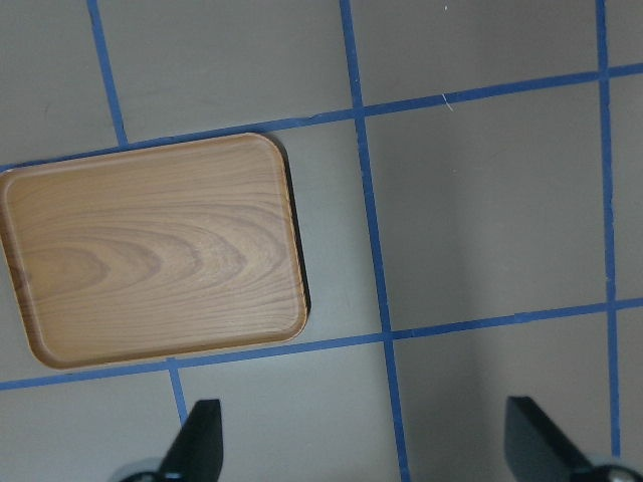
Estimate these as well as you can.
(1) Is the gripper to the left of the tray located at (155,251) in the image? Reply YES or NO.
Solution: NO
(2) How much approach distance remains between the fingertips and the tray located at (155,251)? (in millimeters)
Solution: 338
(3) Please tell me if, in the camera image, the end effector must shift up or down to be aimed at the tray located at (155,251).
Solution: up
